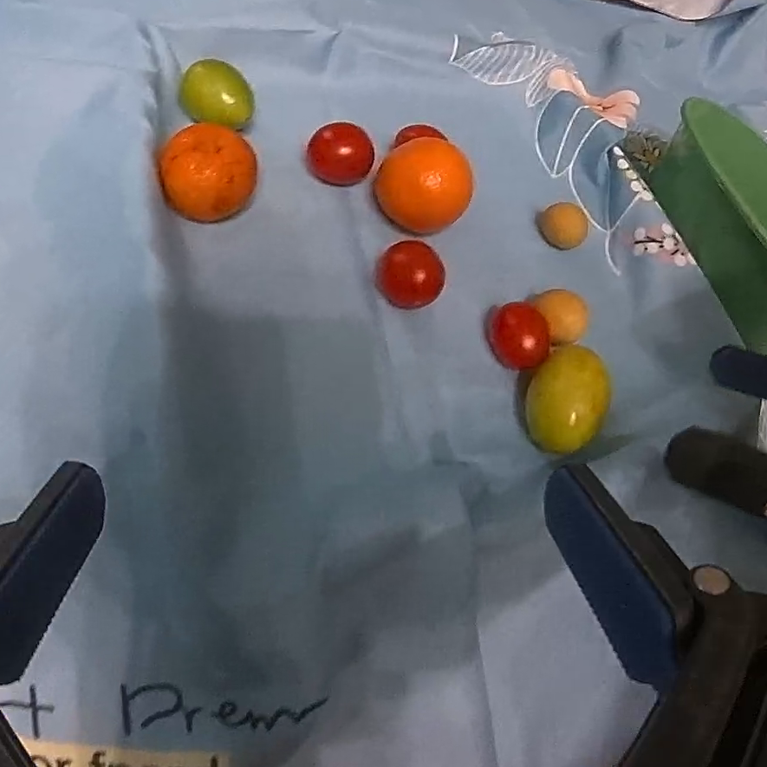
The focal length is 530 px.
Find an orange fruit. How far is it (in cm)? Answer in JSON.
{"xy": [424, 185], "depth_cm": 22.5}
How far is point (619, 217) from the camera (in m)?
0.284
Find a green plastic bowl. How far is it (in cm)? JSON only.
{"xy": [765, 244], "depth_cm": 20.6}
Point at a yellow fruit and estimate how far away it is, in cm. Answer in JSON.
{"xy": [563, 307], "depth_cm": 22.4}
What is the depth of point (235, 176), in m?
0.208
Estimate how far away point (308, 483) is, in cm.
17.1
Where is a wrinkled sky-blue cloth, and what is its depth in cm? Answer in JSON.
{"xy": [322, 646], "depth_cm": 12.4}
